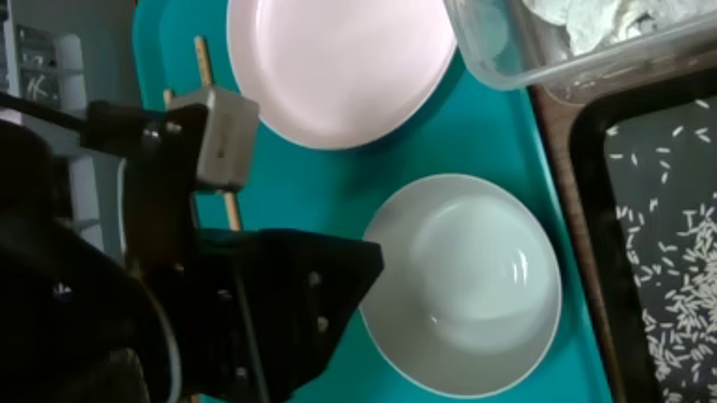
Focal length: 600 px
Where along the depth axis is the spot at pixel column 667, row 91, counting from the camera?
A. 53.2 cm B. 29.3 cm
B

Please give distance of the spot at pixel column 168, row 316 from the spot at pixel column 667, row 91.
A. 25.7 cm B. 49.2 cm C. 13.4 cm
A

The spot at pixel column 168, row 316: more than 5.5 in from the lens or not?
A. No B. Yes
B

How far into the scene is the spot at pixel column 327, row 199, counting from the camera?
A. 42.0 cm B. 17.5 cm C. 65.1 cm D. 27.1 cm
A

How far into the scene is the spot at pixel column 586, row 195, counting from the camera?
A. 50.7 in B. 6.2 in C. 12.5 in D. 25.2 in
C

